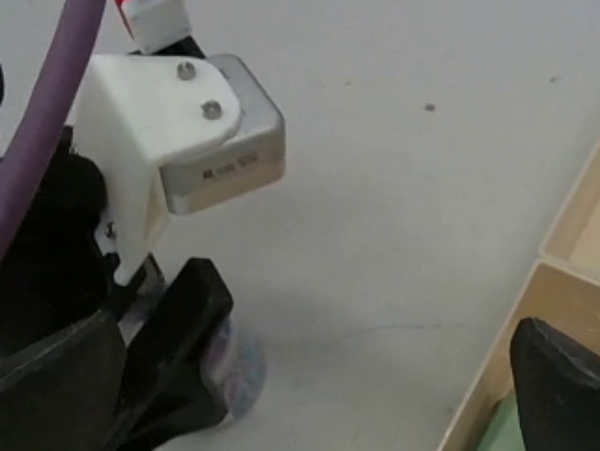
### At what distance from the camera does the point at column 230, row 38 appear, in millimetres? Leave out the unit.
499

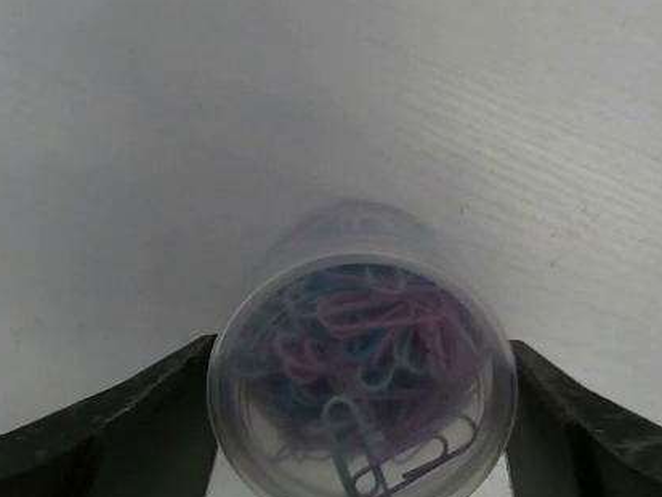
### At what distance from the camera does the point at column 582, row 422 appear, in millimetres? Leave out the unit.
88

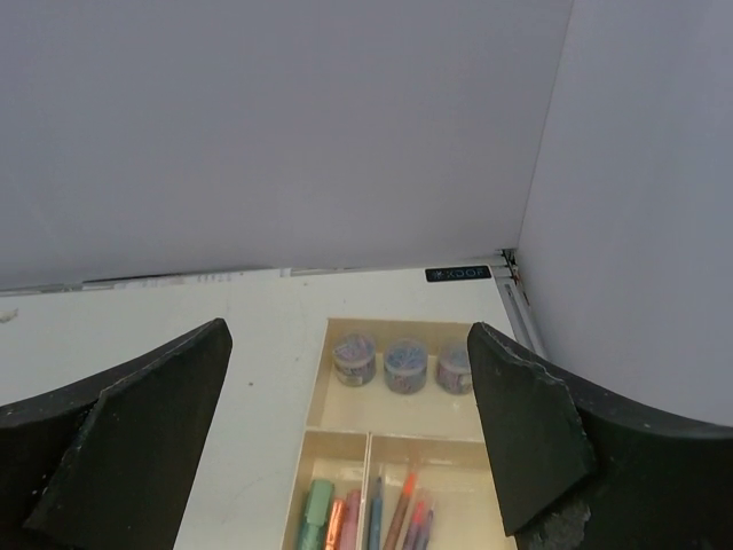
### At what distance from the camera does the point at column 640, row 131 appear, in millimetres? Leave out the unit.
438

